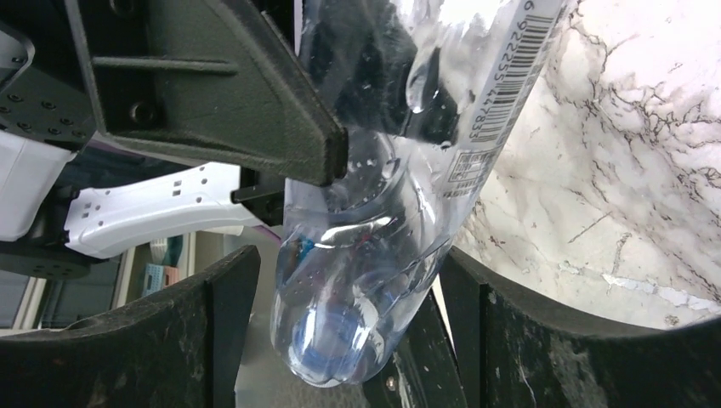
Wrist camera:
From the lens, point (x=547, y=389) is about 6.4 centimeters away.
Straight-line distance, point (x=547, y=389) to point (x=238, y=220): 32.0 centimeters.
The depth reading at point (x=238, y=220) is 34.7 centimeters.
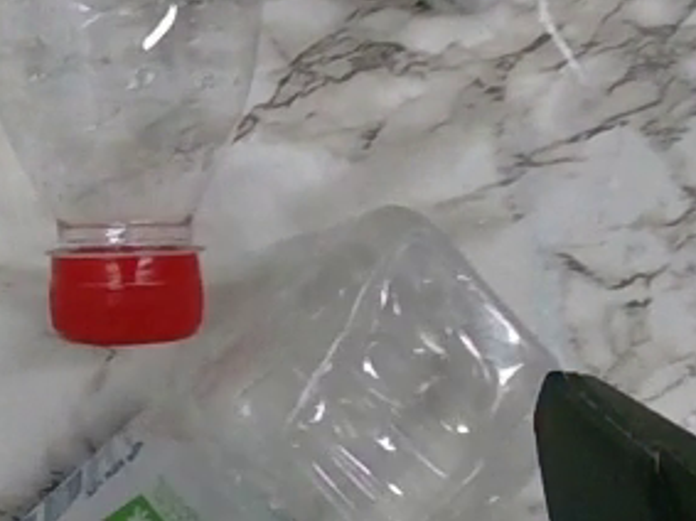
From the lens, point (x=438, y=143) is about 27.5 centimeters away.
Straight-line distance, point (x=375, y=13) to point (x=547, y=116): 5.3 centimeters.
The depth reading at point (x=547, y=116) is 28.1 centimeters.
